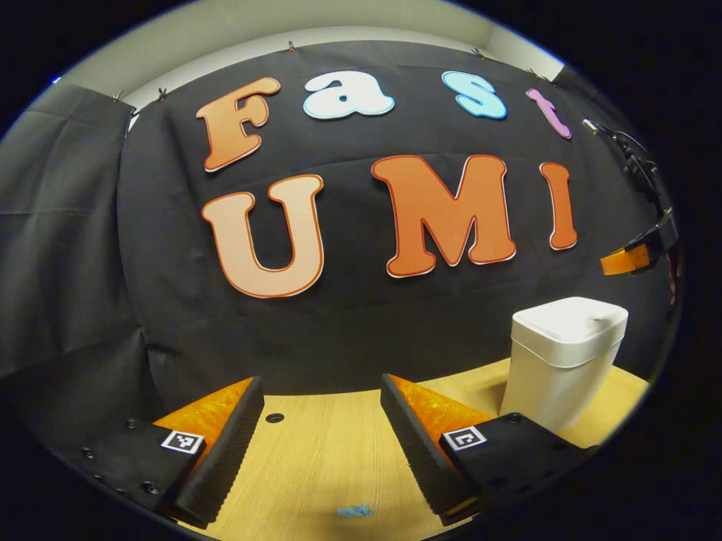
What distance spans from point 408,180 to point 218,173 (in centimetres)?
51.5

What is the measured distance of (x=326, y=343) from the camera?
595 millimetres

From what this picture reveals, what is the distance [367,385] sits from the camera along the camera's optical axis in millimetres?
622

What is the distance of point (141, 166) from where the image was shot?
1.619ft

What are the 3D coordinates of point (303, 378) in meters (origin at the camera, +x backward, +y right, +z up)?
(-0.611, -0.155, -0.356)

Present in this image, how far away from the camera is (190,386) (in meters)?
0.55

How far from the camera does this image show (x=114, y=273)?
1.484ft

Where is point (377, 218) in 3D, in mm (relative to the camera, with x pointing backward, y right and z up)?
(-548, 41, 139)

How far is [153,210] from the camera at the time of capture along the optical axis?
516 millimetres

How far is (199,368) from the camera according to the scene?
563 mm

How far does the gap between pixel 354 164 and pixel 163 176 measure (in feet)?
2.01

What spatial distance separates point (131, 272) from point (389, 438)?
3.017 feet

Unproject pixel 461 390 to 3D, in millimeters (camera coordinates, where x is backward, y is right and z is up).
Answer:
(-559, 303, -378)

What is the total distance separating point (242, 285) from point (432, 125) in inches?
28.25

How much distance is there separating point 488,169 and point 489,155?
0.176ft

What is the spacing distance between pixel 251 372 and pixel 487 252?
0.77 meters

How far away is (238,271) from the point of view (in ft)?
1.83

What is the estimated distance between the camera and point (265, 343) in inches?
23.32
